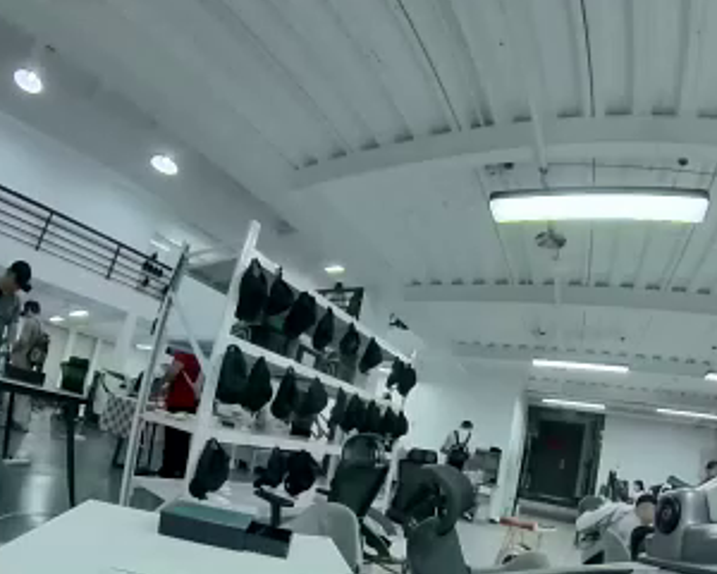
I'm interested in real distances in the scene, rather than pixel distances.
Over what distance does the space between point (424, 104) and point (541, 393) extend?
3.699 meters

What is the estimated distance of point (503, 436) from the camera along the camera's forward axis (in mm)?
3896

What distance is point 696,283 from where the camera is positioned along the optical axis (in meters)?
2.561

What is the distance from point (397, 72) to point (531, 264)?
6.860ft

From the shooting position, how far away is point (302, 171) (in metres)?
2.771

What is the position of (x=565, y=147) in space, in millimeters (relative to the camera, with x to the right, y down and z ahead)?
(1042, -778, 1771)

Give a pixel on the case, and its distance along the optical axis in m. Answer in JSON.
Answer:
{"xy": [228, 522], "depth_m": 0.802}

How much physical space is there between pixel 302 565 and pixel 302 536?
0.846ft

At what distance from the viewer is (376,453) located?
5.698 feet

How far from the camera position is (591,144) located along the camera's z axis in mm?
1697

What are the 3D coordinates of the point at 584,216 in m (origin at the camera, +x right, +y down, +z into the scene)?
(1.271, -0.465, 1.935)

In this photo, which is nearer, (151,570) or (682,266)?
(151,570)

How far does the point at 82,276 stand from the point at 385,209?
5327 millimetres

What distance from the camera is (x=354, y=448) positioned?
5.516 feet

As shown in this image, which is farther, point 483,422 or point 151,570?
point 483,422

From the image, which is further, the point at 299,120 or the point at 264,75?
the point at 299,120

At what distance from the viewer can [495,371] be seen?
14.123ft

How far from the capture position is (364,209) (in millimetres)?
3118
